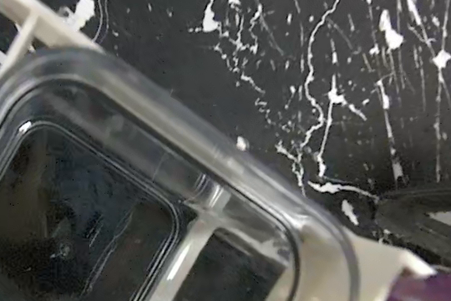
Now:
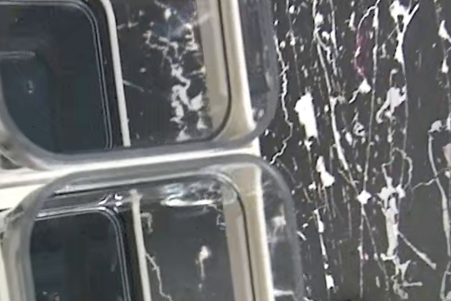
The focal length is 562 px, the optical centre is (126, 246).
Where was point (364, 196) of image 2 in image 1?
[442, 57]
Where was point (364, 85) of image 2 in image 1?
out of view
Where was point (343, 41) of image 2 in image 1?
out of view
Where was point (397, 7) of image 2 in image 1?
out of view
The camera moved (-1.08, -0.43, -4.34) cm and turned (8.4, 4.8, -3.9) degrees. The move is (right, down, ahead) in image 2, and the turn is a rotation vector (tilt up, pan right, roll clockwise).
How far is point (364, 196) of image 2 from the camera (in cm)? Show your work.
Match in image 1: (442, 57)
Lens distortion: small, but non-square pixels can throw off triangulation
Estimated depth ≈ 28.4 cm
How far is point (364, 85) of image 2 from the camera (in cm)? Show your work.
Match in image 1: out of view, so can't triangulate
Estimated depth ≈ 28.3 cm
